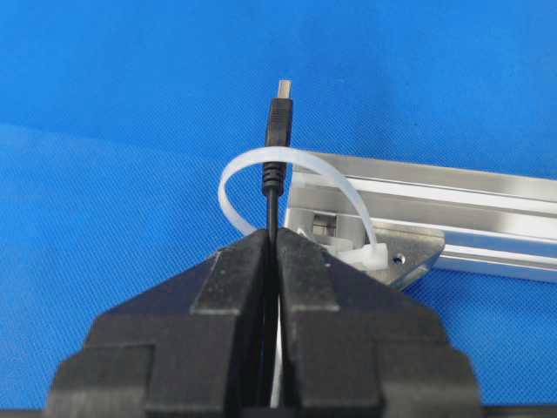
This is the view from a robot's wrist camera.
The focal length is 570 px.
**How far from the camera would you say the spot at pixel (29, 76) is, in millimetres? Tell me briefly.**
From the viewpoint of this photo, the spot at pixel (29, 76) is 274 mm away.

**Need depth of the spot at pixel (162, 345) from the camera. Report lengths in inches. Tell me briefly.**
From the lens, the spot at pixel (162, 345) is about 3.2 in away.

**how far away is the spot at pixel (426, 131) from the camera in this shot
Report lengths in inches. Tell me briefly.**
The spot at pixel (426, 131) has a depth from the camera of 10.2 in.

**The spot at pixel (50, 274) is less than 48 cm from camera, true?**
Yep

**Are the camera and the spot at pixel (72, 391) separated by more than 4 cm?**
Yep

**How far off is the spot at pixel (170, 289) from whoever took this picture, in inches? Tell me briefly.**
The spot at pixel (170, 289) appears at a camera distance of 4.1 in.

